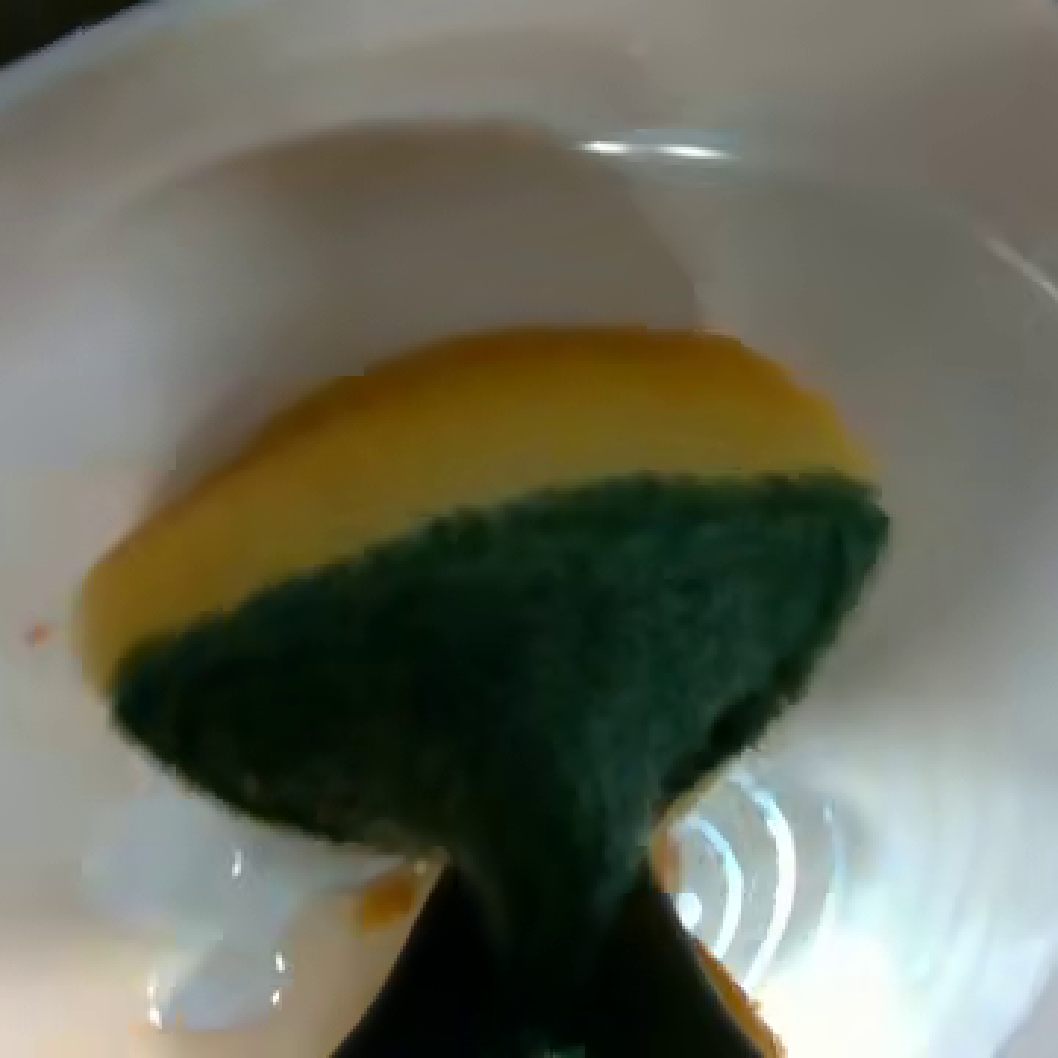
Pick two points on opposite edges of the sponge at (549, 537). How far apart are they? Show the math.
Real span ≈ 6.0 cm
Edge pixels: (316, 833), (710, 335)
Span in pixels = √((710 − 316)² + (833 − 335)²) = 635 px
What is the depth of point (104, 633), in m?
0.086
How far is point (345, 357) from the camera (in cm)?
8.7
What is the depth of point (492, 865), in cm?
7.6
